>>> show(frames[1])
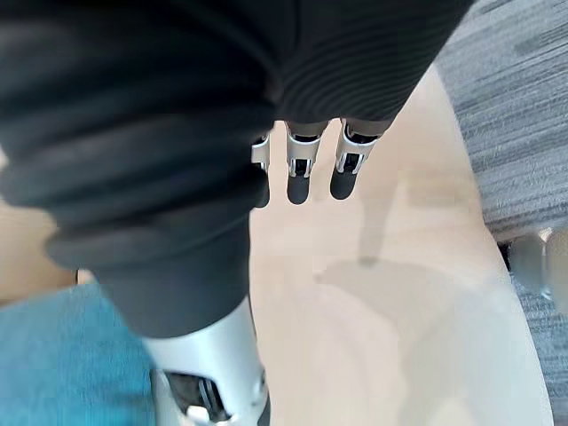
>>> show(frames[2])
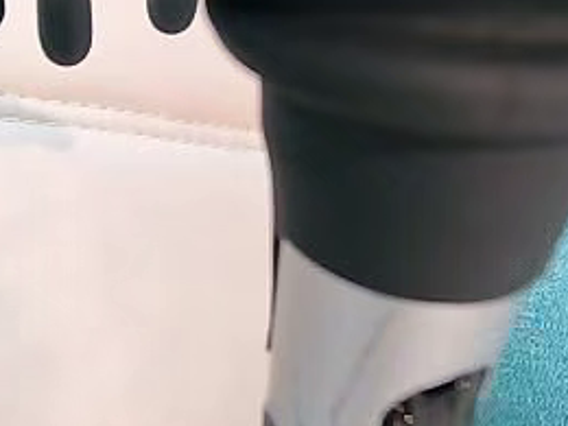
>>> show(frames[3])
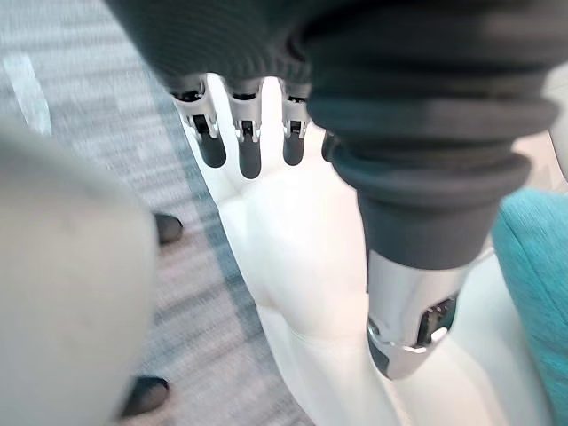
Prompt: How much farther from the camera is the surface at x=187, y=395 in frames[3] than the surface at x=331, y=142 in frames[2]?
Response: 476mm

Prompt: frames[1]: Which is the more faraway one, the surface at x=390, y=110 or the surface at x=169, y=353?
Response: The surface at x=390, y=110

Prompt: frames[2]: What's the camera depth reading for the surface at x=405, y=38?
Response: About 59mm

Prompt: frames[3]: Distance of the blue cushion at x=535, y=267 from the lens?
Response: About 183mm

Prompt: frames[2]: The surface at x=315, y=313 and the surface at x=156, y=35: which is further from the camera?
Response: The surface at x=156, y=35

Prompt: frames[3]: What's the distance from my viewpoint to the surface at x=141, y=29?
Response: About 62mm

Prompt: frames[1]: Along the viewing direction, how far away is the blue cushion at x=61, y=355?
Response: About 260mm

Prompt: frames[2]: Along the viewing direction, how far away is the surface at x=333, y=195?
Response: About 70mm

